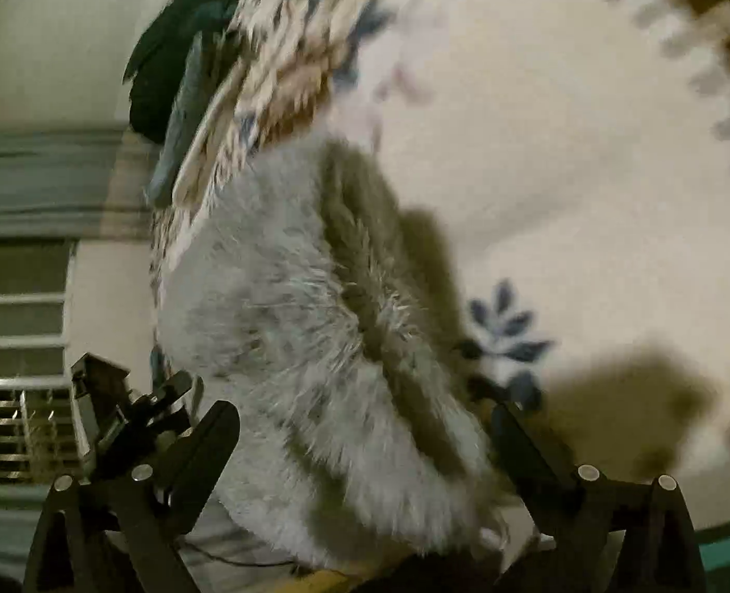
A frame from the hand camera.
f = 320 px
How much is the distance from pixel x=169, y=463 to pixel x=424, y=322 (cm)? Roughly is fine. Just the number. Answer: 9
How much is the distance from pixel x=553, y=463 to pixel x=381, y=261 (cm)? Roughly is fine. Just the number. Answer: 9
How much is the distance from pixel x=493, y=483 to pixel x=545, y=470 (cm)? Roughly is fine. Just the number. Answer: 3
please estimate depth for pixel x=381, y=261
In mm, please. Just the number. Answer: 116
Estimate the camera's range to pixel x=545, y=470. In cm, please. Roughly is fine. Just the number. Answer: 6
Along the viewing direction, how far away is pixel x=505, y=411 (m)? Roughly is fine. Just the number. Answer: 0.08
